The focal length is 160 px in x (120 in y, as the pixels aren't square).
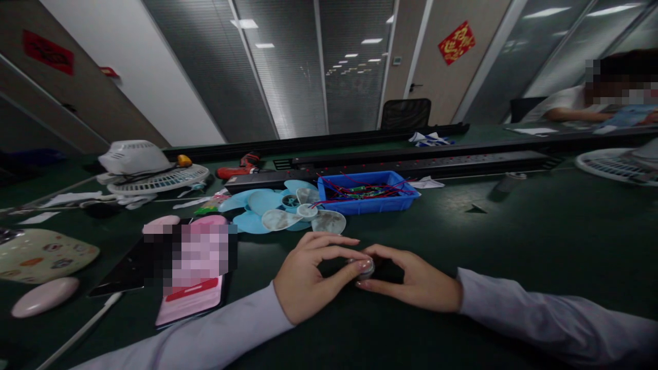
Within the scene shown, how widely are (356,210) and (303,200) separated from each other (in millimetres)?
117

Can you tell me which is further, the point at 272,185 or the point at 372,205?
the point at 272,185

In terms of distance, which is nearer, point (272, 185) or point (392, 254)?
point (392, 254)

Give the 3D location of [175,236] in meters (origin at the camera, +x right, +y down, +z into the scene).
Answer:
(-0.254, 0.107, 0.265)

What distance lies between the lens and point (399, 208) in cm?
34.9

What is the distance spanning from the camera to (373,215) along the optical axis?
35.2 centimetres

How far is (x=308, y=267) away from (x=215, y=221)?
0.275 m

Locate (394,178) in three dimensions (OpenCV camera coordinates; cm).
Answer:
(16.1, -3.1, 40.7)

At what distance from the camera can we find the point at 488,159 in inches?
18.58

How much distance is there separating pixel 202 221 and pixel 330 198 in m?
0.278

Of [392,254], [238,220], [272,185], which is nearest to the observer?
[392,254]

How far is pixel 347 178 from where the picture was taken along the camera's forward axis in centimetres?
41.1

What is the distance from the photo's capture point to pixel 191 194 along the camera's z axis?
46.3cm

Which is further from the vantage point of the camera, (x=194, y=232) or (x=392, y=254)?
(x=194, y=232)

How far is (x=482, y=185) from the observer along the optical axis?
1.435 ft

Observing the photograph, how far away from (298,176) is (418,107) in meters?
1.732

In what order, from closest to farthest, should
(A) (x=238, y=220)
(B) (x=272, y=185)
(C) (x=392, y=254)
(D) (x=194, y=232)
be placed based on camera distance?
1. (C) (x=392, y=254)
2. (D) (x=194, y=232)
3. (A) (x=238, y=220)
4. (B) (x=272, y=185)

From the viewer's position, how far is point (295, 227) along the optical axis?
0.332 m

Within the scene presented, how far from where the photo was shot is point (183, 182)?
0.455 m

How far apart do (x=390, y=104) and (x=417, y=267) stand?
1869mm

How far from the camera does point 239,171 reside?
488mm

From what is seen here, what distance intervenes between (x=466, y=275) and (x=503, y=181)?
0.389m

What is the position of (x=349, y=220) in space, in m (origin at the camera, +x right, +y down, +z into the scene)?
(0.040, 0.092, 0.340)
